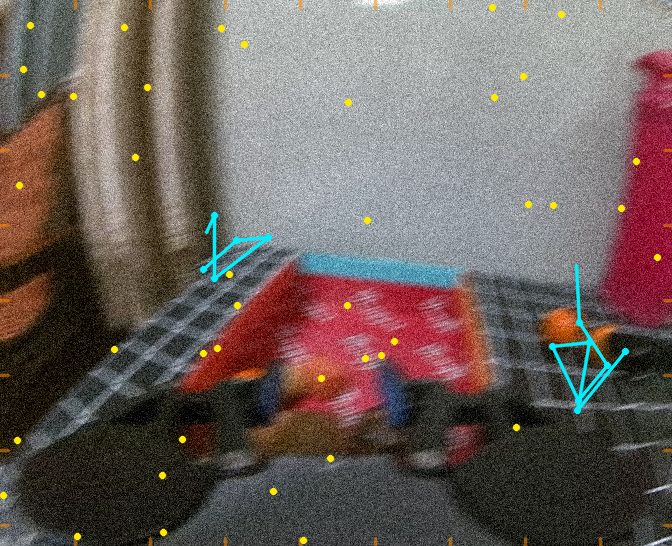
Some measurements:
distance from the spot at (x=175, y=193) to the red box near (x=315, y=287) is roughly 31.6 centimeters
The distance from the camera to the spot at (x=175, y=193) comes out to 47.8 centimeters.
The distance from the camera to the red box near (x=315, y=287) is 34.1 centimeters.
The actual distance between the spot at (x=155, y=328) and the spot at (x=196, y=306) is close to 5.7 centimeters.
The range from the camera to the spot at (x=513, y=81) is 34.8 centimeters.
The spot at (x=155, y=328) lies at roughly 30.5 centimeters from the camera.
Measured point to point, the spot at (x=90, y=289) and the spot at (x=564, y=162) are 87.6 centimeters apart.
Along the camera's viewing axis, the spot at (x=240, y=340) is 22.5 centimeters out.
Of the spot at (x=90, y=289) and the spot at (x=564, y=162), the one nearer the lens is the spot at (x=564, y=162).
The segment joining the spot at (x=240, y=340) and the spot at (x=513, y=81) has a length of 47.0 centimeters.
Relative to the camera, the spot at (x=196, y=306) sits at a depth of 34.6 centimeters.
